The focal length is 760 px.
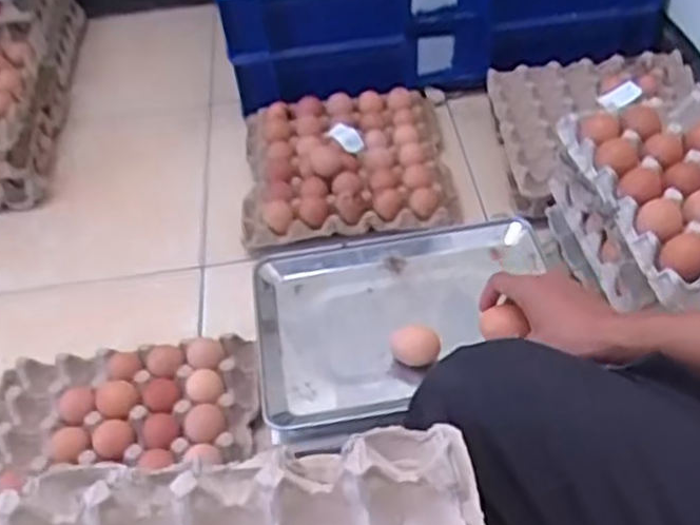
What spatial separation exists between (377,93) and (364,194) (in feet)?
0.723

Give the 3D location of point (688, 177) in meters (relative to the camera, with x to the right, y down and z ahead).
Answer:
(0.328, -0.082, 0.728)

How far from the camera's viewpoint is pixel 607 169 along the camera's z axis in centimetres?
74.4

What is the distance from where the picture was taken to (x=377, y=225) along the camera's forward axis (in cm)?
102.0

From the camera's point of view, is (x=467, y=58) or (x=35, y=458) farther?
(x=467, y=58)

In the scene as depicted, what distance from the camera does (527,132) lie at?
1063 millimetres

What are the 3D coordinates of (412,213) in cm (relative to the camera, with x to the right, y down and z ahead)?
(8.5, -6.6, 101.9)

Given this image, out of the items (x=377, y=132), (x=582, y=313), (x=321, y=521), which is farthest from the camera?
(x=377, y=132)

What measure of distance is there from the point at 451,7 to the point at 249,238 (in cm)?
46.7

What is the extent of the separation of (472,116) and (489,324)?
0.614m

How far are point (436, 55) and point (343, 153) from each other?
0.816 ft

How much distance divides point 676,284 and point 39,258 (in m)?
0.849

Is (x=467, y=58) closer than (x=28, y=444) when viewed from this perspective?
No

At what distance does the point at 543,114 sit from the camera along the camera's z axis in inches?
42.27

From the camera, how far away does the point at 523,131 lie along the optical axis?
3.505 feet

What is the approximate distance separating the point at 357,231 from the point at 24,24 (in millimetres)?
747

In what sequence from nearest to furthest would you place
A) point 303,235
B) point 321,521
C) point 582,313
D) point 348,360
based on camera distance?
point 321,521, point 582,313, point 348,360, point 303,235

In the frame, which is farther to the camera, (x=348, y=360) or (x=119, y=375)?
(x=119, y=375)

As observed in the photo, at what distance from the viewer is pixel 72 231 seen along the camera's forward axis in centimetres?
115.6

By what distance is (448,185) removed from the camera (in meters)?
1.070

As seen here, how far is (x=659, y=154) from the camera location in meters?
0.755

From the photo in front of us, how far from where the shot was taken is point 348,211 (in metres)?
1.018

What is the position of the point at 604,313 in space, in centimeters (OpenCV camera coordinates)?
(20.1, 4.0, 59.4)
